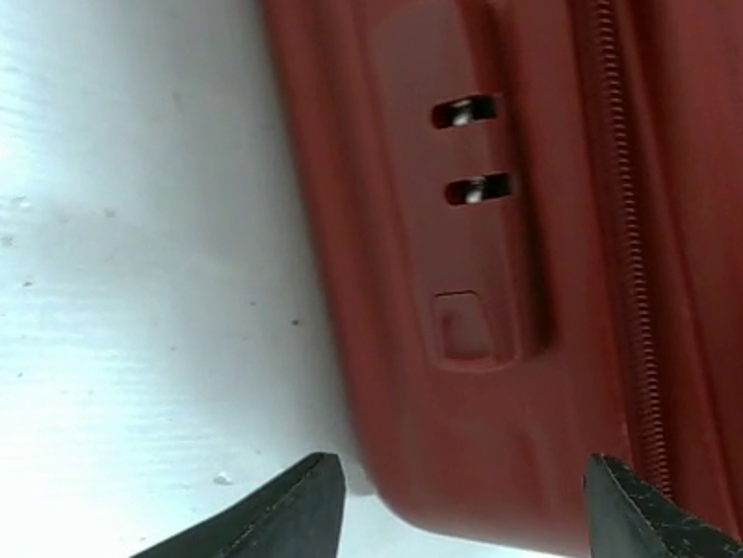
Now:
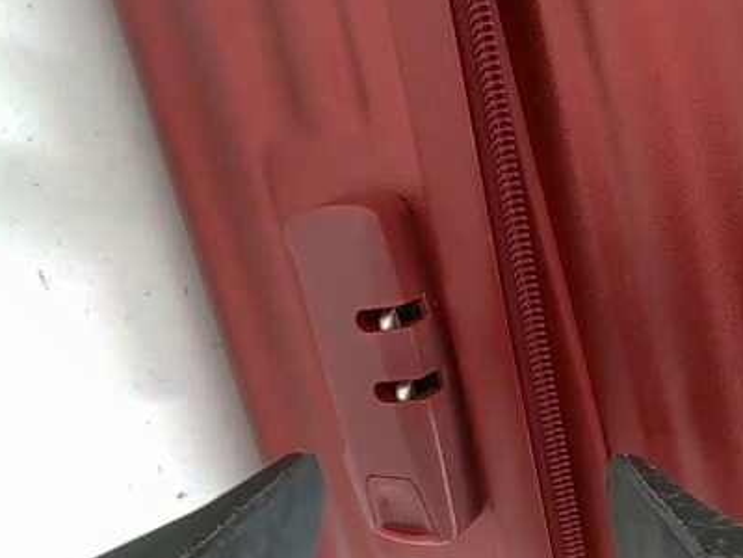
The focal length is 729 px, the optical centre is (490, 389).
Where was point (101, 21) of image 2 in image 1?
out of view
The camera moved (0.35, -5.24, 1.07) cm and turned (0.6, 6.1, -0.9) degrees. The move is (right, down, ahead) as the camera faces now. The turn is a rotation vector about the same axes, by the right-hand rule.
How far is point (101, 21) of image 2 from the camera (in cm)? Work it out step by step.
In image 1: out of view, so can't triangulate
Depth by eye ≈ 19.6 cm
